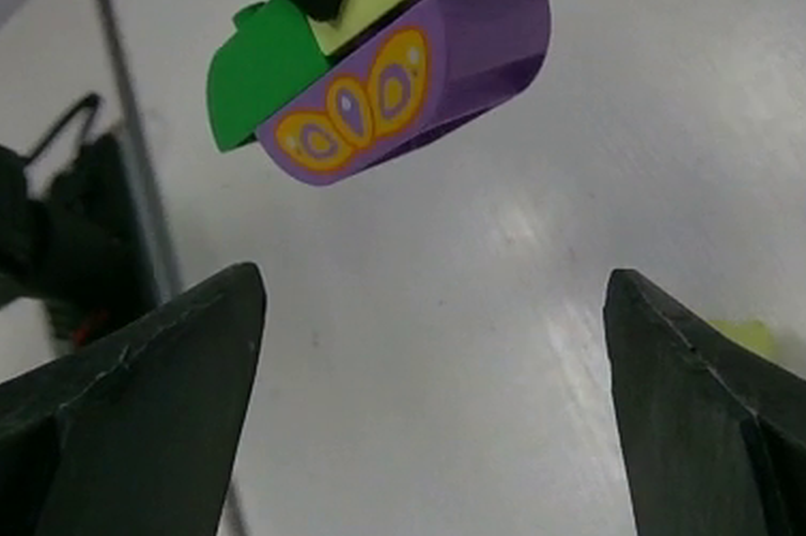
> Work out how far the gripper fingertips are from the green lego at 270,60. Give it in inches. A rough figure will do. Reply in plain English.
From the end effector fingertips to the green lego at 270,60 it is 2 in.
